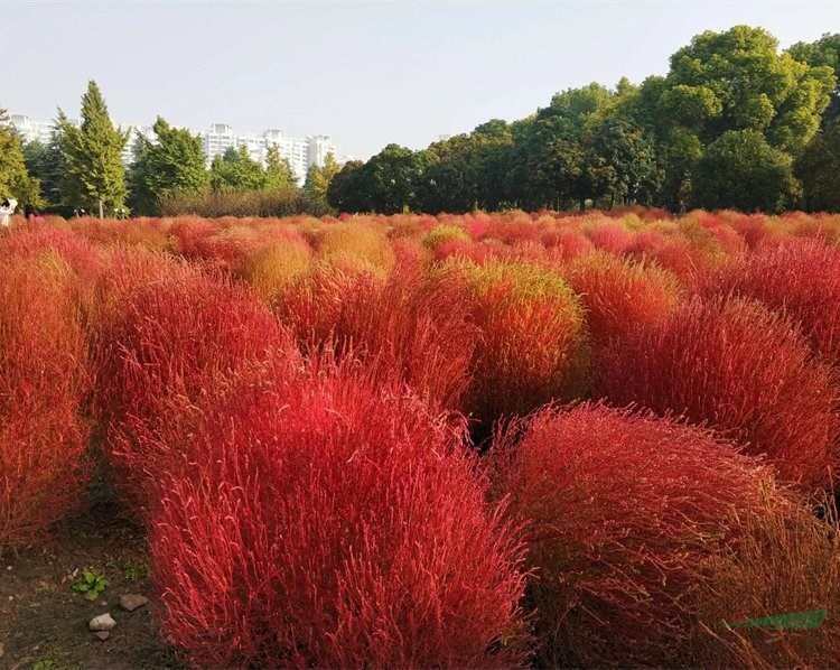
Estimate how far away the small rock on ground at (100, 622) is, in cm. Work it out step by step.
Edge pixels: (88, 624), (116, 622)
Physical span ≈ 13.3 cm
Span in pixels = sqrt((116 - 88)^2 + (624 - 622)^2) = 28 px
Focal length ≈ 610 px
Distance = focal length * physical span / span in pixels = 610 * 13.3 / 28 = 289.8 cm
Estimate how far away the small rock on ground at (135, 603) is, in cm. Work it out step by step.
Edge pixels: (118, 601), (148, 602)
Physical span ≈ 14.8 cm
Span in pixels = sqrt((148 - 118)^2 + (602 - 601)^2) = 30 px
Distance = focal length * physical span / span in pixels = 610 * 14.8 / 30 = 300.9 cm
